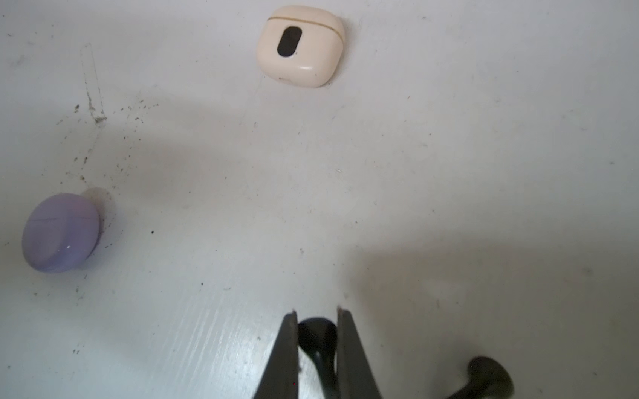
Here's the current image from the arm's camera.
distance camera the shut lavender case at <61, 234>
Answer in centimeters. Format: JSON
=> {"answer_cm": 16.0}
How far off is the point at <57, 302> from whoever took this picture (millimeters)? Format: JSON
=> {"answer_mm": 175}
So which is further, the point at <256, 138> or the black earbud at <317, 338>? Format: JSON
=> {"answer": "point at <256, 138>"}
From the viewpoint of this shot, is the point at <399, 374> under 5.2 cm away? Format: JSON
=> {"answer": false}
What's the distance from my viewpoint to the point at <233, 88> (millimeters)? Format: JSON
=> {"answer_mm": 174}
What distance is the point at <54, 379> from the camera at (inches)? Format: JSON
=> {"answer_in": 6.5}
